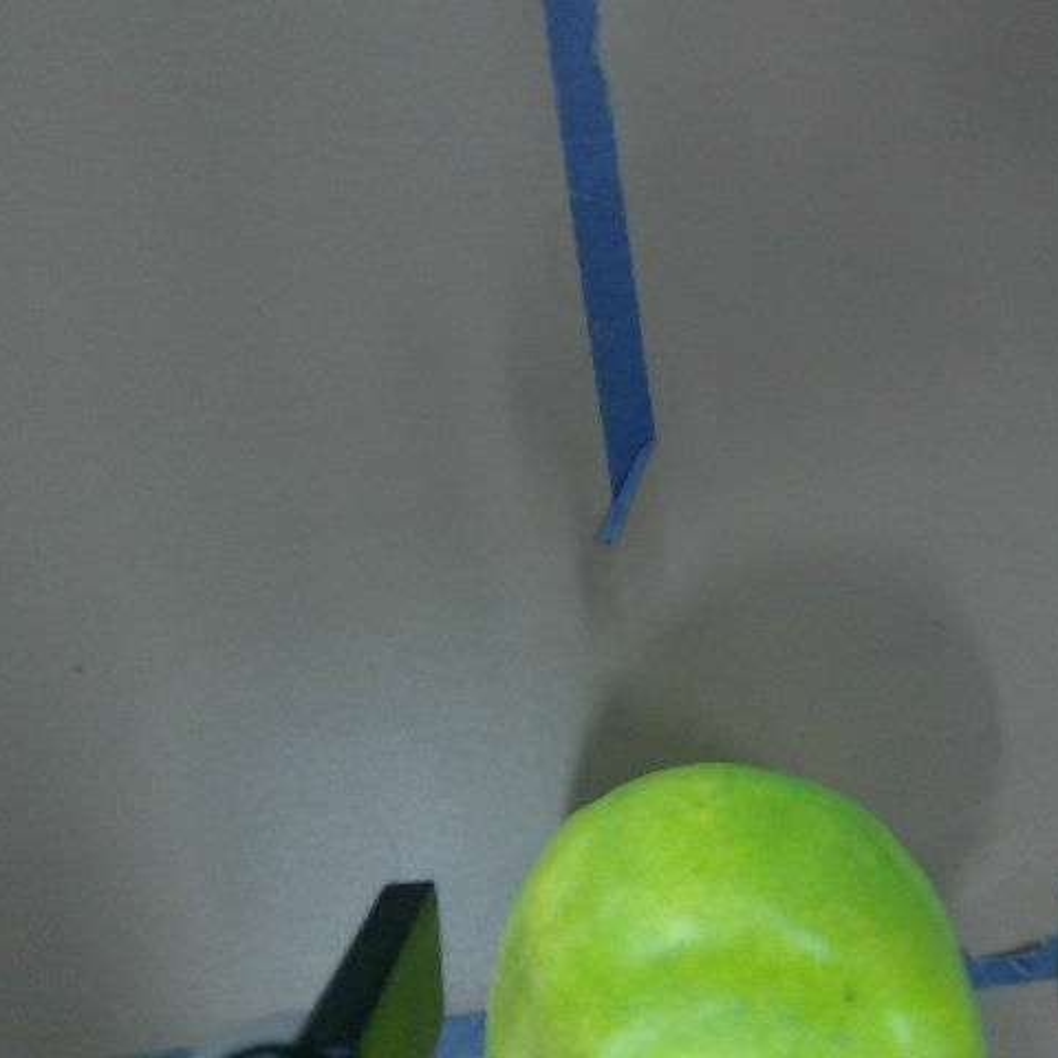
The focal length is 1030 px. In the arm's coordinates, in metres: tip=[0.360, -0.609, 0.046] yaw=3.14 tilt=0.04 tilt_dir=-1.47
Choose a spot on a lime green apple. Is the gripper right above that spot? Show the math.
Lime green apple: pixel (719, 909)
Where the gripper would land: (742, 894)
Offset right in the picture ~ -0.004 m
Offset up in the picture ~ -0.002 m
Picture right, in the arm's axes = (cos(yaw), sin(yaw)) = (cos(3.14), sin(3.14)) = (-1.000, 0.002)
Picture up, in the arm's axes = (-sin(yaw), cos(yaw)) = (-0.002, -1.000)
Move = offset right * picture right + offset up * picture up = -0.004 * (-1.000, 0.002) + (-0.002) * (-0.002, -1.000) = (0.004, 0.002) m
Goal = tip + move = (0.360, -0.609) + (0.004, 0.002) = (0.364, -0.607) m
Length of the move = sqrt(0.004**2 + 0.002**2) = 0.004 m
Lined up (within 0.02 m)? 0.004 < 0.02, so yes
